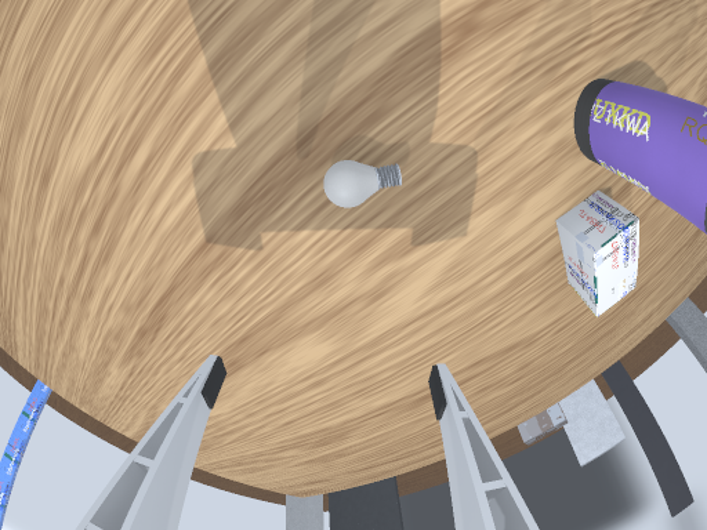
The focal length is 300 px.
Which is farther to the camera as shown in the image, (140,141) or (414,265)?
(414,265)

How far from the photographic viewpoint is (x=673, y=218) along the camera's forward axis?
7.39 inches

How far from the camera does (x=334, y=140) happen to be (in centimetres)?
14.7

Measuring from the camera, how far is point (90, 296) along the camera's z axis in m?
0.191

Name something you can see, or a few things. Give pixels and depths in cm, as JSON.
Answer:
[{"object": "box", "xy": [599, 250], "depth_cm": 14.4}, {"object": "bulb", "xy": [358, 181], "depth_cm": 13.8}]

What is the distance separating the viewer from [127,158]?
0.448ft

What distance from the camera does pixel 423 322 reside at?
0.228m

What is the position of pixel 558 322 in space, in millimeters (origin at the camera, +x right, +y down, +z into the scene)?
(203, 57, 249)

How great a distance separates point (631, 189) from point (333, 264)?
0.250m

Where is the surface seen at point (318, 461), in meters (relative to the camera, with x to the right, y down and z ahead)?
(-0.054, 0.304, 0.399)

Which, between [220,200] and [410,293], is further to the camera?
[410,293]

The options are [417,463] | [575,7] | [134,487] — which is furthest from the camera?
[417,463]

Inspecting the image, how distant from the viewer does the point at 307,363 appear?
0.810 feet

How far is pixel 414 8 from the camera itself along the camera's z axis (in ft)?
0.355

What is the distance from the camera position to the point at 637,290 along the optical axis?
241 mm

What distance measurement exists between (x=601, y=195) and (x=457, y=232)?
0.391 ft

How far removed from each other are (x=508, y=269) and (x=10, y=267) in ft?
1.525

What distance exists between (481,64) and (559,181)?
0.096 metres
